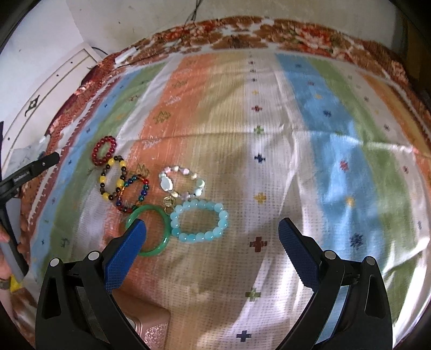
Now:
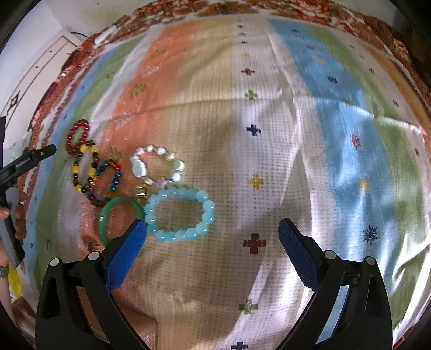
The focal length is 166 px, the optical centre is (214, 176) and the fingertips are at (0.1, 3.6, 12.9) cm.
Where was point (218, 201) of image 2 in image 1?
[231, 211]
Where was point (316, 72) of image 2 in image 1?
[313, 107]
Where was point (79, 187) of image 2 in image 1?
[106, 195]
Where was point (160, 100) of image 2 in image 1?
[184, 128]
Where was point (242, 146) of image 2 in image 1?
[251, 171]
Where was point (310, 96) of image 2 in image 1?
[306, 130]
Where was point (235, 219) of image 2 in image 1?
[243, 225]
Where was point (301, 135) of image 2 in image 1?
[297, 162]
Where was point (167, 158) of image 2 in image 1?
[191, 177]
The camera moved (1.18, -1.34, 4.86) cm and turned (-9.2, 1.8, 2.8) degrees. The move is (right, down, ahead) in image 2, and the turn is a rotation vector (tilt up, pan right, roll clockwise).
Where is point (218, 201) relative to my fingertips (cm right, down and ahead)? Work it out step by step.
Same point in image 1: (231, 211)
Lens distortion: too large to triangulate
Estimated depth ≈ 15.5 cm
Right of the camera = (x − centre x) × depth ÷ focal length = (218 − 214) × 15.5 ÷ 166 = 0.4 cm
Down from the camera = (y − centre y) × depth ÷ focal length = (201 − 176) × 15.5 ÷ 166 = 2.3 cm
Offset = (right, down, depth) − fingertips = (0.4, 2.3, 15.5) − (0.1, 3.6, 12.9) = (0.3, -1.3, 2.6) cm
If I closed now, would that point be between the fingertips? no
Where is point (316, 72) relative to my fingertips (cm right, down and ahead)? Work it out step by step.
Same point in image 1: (313, 107)
Lens distortion: too large to triangulate
Estimated depth ≈ 19.1 cm
Right of the camera ≈ 16.5 cm
Down from the camera ≈ -16.9 cm
Offset = (right, down, depth) − fingertips = (16.5, -16.9, 19.1) − (0.1, 3.6, 12.9) = (16.4, -20.5, 6.2) cm
If I closed now, would that point be between the fingertips? no
